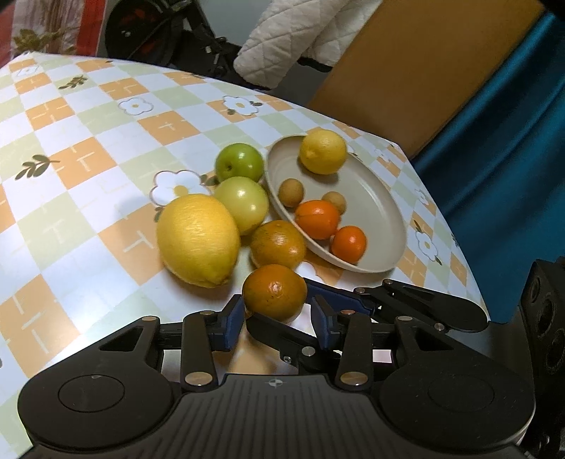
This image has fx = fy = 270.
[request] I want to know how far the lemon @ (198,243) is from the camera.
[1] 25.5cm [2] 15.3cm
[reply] 2
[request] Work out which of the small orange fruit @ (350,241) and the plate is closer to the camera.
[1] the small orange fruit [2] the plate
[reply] 1
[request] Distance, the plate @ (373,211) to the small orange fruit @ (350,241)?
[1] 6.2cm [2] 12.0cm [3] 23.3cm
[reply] 2
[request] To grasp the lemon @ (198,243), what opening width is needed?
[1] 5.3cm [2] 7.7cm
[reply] 1
